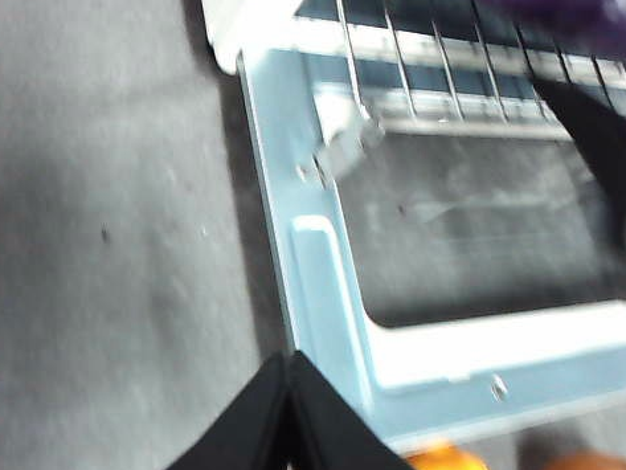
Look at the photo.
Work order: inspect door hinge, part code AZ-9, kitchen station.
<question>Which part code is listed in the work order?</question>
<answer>AZ-9</answer>
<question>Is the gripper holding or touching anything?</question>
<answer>It's unclear, because the gripper's dark tips are only partly in view.</answer>
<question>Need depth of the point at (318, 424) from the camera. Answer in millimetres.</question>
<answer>Around 90 mm</answer>
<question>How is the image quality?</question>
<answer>Somewhat blurry, with bright washed-out areas</answer>
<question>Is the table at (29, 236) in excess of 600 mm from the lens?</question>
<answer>No</answer>
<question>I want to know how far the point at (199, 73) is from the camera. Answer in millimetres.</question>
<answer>Around 285 mm</answer>
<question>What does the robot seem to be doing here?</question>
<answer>It seems to be working at a small light blue toaster oven with its door open.</answer>
